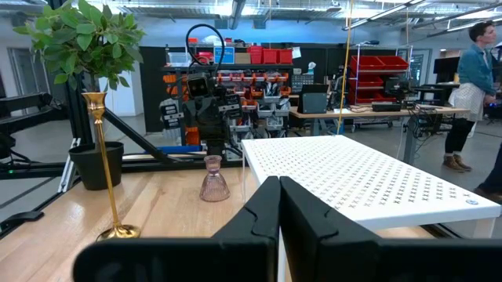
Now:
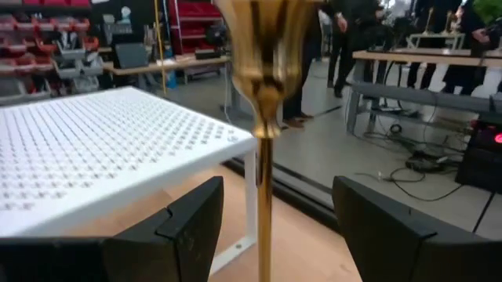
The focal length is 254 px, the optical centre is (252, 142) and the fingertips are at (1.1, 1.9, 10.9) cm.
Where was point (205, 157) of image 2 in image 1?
[448, 212]
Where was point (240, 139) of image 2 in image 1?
[481, 204]
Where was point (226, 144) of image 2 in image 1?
[465, 205]
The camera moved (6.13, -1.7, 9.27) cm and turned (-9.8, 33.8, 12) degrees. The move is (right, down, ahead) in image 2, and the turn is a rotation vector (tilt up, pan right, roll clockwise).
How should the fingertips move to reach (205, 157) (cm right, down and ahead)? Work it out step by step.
Same point in image 1: (448, 212)
Lens distortion: small
With the camera's turn undone = (448, 212) rotated by (9.8, -33.8, -12) degrees = (272, 138)
Shift in x = 272 - 205 = 67 px
Pixels from centre = 272 - 252 = 20 px
Depth = (focal length * move right - pixels from centre * move ahead) / shift = (254 * 6.13 - 20 * 9.27) / 67 = (1557.02 - 185.4) / 67 = 1371.62 / 67 = 20.5 cm
Right of the camera = (x - centre x) * depth / focal length = (205 - 252) * 20.5 / 254 = -3.8 cm
Down from the camera = (y - centre y) * depth / focal length = (157 - 142) * 20.5 / 254 = 1.2 cm
Offset = (right, down, depth) - fingertips = (-3.8, 1.2, 20.5) - (1.1, 1.9, 10.9) = (-4.9, -0.7, 9.6) cm
Between the fingers? no
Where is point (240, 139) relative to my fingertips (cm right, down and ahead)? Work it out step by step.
Same point in image 1: (481, 204)
Lens distortion: small
With the camera's turn undone = (481, 204) rotated by (9.8, -33.8, -12) degrees = (290, 126)
Shift in x = 290 - 240 = 50 px
Pixels from centre = 290 - 252 = 38 px
Depth = (focal length * move right - pixels from centre * move ahead) / shift = (254 * 6.13 - 38 * 9.27) / 50 = (1557.02 - 352.26) / 50 = 1204.76 / 50 = 24.1 cm
Right of the camera = (x - centre x) * depth / focal length = (240 - 252) * 24.1 / 254 = -1.1 cm
Down from the camera = (y - centre y) * depth / focal length = (139 - 142) * 24.1 / 254 = -0.3 cm
Offset = (right, down, depth) - fingertips = (-1.1, -0.3, 24.1) - (1.1, 1.9, 10.9) = (-2.2, -2.2, 13.2) cm
Between the fingers? no
